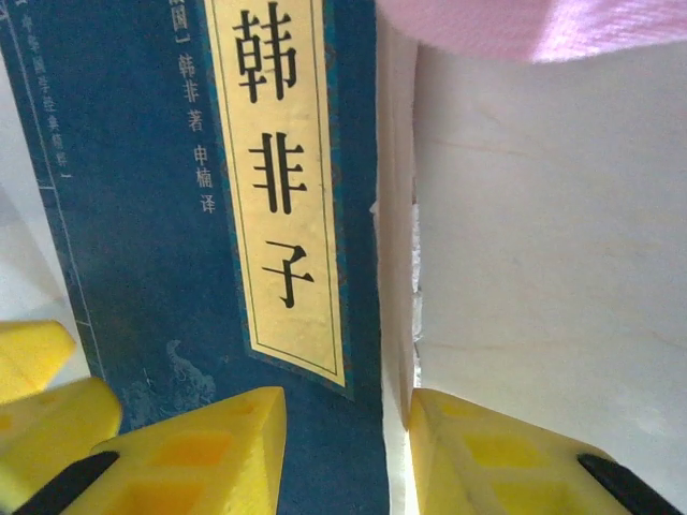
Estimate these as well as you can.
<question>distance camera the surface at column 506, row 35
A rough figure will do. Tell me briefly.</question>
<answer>I'd estimate 72 millimeters.</answer>
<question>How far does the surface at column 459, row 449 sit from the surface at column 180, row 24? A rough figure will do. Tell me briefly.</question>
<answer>About 100 millimeters apart.</answer>
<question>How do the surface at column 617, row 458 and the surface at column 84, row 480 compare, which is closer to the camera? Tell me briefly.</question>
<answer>That's the surface at column 84, row 480.</answer>
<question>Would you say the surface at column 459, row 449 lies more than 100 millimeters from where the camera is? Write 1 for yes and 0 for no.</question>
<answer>0</answer>
